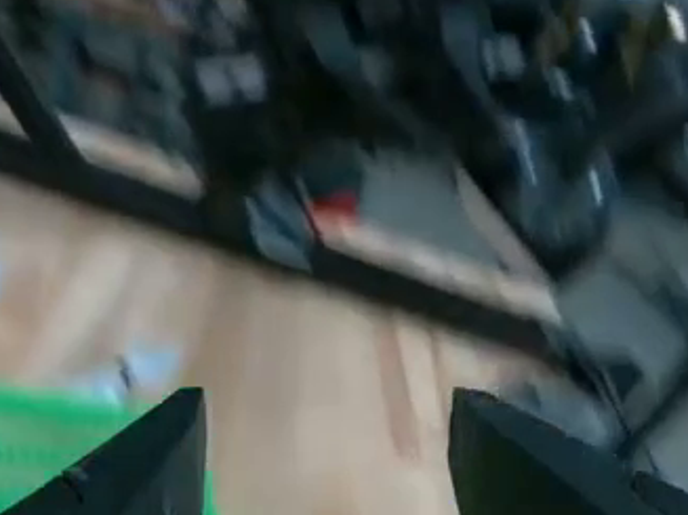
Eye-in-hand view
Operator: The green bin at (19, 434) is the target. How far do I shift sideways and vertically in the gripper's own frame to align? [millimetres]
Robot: left by 127 mm, then down by 108 mm
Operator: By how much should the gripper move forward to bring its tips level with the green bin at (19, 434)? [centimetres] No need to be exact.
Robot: 17 cm
